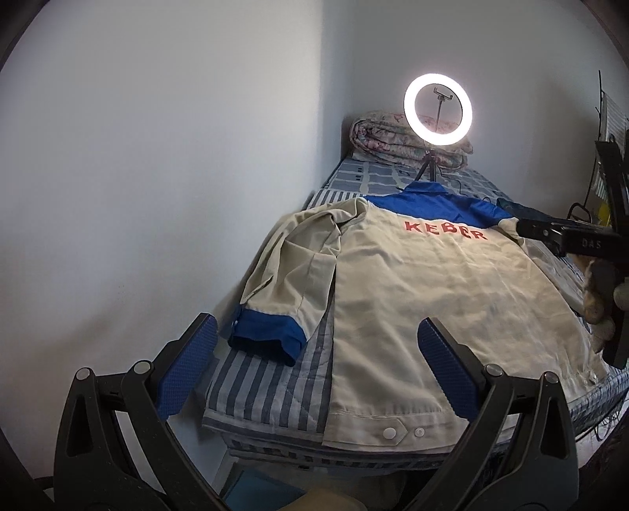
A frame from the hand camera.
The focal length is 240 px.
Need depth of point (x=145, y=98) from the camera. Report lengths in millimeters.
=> 139 mm.
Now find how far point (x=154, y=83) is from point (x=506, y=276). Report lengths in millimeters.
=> 696 mm.
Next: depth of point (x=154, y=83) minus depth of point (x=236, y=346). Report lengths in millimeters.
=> -167 mm.
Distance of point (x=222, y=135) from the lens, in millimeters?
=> 277 mm.
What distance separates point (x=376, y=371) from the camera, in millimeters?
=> 282 mm.
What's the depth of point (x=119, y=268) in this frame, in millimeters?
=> 157 mm.
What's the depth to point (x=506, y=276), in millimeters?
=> 434 mm.
